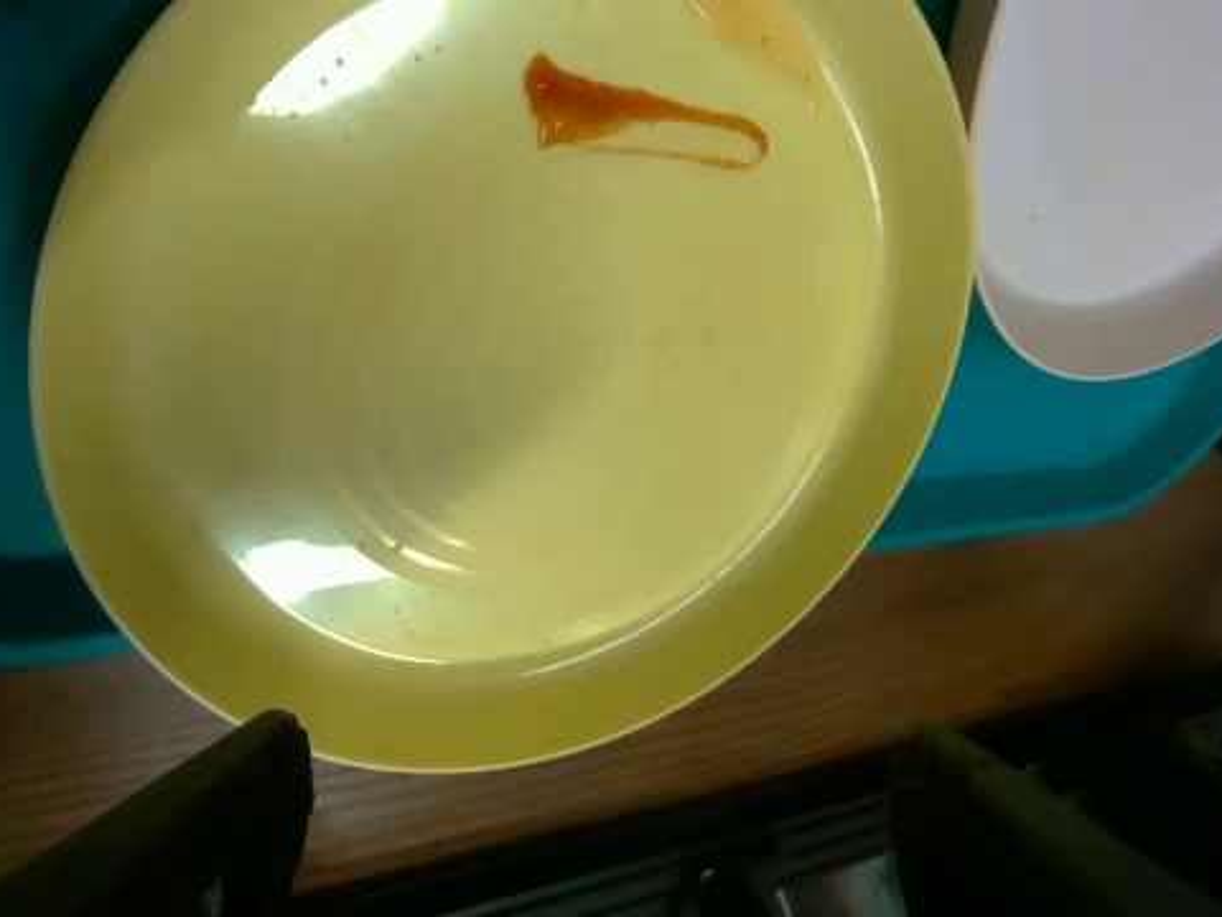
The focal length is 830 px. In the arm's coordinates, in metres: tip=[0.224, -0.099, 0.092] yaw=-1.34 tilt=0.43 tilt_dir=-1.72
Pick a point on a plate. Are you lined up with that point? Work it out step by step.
Plate: pixel (487, 385)
Spot straight below the gripper: (417, 378)
Offset right in the image ≈ 0.014 m
Offset up in the image ≈ -0.005 m
Image right, in the arm's axes = (cos(yaw), sin(yaw)) = (cos(-1.34), sin(-1.34)) = (0.229, -0.973)
Image up, in the arm's axes = (-sin(yaw), cos(yaw)) = (0.973, 0.229)
Move = offset right × image right + offset up × image up = 0.014 × (0.229, -0.973) + (-0.005) × (0.973, 0.229) = (-0.002, -0.015) m
Target = tip + move = (0.224, -0.099) + (-0.002, -0.015) = (0.222, -0.114) m
Distance to move = √((-0.002)² + (-0.015)²) = 0.015 m
Lined up (within 0.02 m)? 0.015 < 0.02, so yes
